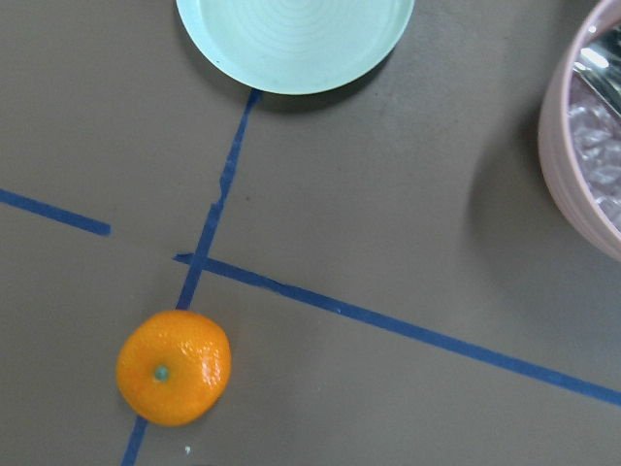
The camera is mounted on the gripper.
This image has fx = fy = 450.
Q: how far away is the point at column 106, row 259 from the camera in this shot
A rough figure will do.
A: About 34 centimetres
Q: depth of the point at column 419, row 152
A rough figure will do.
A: About 35 centimetres
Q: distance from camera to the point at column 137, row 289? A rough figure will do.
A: About 34 centimetres
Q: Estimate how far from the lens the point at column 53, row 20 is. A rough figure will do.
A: About 36 centimetres
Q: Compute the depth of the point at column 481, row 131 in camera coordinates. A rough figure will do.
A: About 35 centimetres
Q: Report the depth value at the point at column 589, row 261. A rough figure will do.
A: About 34 centimetres
